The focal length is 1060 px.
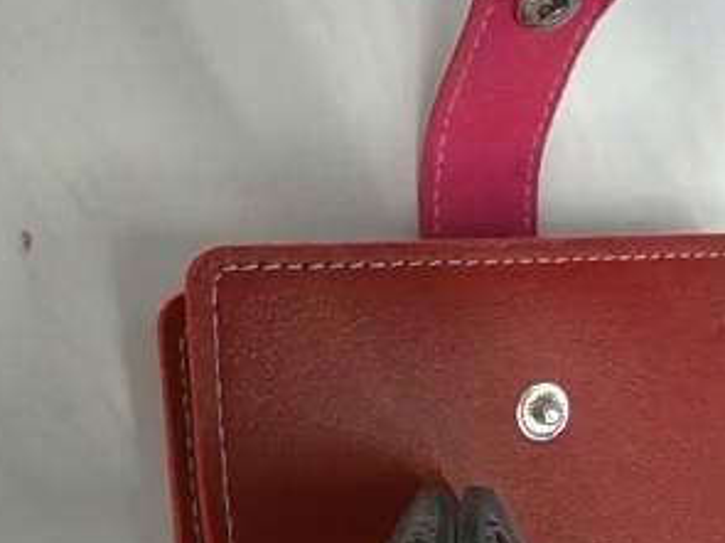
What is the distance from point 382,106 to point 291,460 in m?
0.057

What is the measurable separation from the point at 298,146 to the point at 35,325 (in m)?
0.045

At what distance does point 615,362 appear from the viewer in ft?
0.526

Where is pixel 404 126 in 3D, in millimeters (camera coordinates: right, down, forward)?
(7, -22, 166)

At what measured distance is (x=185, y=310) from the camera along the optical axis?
0.491ft

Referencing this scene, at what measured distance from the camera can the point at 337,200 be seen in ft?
0.528

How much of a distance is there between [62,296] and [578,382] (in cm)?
7.4

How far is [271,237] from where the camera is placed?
0.514 feet

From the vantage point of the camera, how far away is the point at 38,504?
142 mm

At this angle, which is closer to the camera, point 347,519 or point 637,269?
point 347,519

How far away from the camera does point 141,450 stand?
5.82 inches

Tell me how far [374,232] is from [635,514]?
5.9 centimetres

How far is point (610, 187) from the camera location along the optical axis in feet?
0.595

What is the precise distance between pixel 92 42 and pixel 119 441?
0.053m

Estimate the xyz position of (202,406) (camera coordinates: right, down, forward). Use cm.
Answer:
(-2.0, 1.8, 13.8)

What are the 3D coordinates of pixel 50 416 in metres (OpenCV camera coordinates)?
(-0.041, 0.019, 0.143)

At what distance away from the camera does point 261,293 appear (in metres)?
0.141

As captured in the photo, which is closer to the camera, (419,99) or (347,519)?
(347,519)

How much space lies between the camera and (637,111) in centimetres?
18.4

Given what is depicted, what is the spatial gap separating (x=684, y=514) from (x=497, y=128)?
0.223 ft
